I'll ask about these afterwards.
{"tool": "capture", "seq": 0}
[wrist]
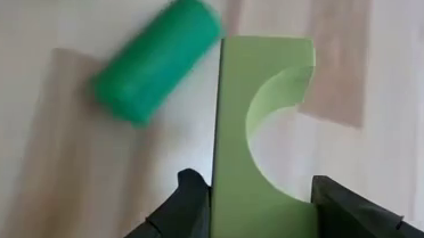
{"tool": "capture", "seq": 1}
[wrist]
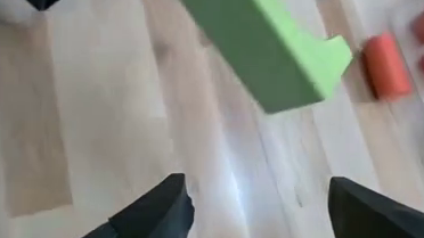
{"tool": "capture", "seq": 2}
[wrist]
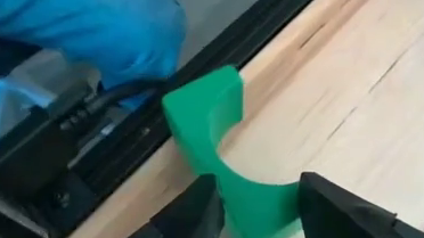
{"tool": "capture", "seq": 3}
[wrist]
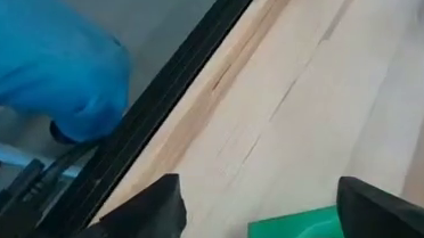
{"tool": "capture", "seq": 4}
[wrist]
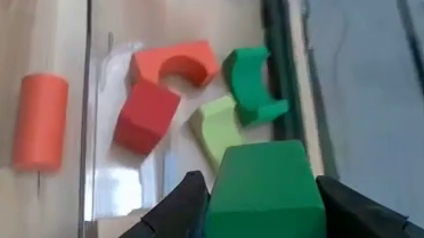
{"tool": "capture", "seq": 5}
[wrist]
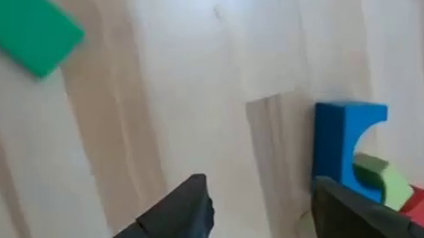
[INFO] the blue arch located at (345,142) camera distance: 20.3 centimeters
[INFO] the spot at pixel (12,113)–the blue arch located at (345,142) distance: 17.2 centimeters
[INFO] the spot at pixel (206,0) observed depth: 20.0 centimeters
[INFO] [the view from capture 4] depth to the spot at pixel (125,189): 27.1 centimeters
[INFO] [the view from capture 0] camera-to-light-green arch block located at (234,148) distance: 10.1 centimeters
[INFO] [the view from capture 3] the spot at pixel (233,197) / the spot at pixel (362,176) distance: 6.5 centimeters
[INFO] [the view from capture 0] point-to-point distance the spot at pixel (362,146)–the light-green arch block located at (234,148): 14.7 centimeters
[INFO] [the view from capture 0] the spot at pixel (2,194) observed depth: 15.4 centimeters
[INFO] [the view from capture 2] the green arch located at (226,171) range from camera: 11.5 centimeters
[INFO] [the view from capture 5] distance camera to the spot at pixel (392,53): 23.9 centimeters
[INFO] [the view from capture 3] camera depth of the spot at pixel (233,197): 18.2 centimeters
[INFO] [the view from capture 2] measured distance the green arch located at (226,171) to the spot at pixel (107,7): 55.2 centimeters
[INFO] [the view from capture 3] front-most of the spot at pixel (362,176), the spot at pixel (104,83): the spot at pixel (362,176)
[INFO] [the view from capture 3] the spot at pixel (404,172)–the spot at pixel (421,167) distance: 0.9 centimeters
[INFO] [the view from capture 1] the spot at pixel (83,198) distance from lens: 29.4 centimeters
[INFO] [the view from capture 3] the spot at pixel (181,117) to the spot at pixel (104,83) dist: 50.8 centimeters
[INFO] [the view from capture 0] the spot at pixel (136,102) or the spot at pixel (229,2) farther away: the spot at pixel (229,2)
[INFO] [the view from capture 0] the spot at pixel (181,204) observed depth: 8.4 centimeters
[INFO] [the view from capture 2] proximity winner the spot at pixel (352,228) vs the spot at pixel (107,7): the spot at pixel (352,228)
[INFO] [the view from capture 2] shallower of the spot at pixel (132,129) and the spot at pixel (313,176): the spot at pixel (313,176)
